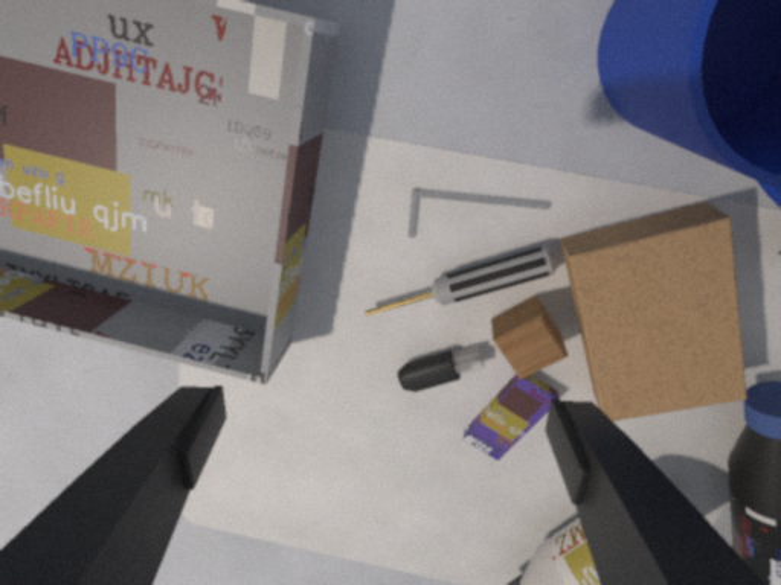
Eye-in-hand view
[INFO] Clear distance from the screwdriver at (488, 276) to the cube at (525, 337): 1 cm
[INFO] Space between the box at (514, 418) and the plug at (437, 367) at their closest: 2 cm
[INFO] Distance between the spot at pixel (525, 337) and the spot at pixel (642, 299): 6 cm
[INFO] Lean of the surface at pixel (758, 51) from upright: 90°
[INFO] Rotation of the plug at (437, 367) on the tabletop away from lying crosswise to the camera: 23°
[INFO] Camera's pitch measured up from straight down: 25°
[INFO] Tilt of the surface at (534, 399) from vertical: 90°
